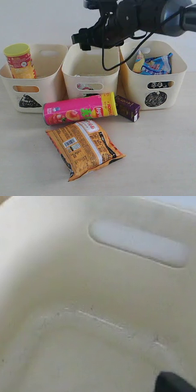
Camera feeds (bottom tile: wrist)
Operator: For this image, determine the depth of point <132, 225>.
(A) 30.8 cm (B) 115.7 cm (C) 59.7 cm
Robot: (A)
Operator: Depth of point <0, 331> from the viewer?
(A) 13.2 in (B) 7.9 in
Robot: (A)
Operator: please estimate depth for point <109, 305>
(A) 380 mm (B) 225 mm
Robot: (A)
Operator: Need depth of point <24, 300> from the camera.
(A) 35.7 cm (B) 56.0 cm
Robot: (A)
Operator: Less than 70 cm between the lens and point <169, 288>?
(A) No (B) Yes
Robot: (B)
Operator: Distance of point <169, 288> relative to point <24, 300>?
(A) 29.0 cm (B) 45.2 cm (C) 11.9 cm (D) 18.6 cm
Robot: (C)
